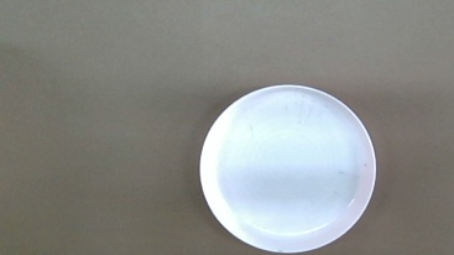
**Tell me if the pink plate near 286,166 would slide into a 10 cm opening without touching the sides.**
Nope

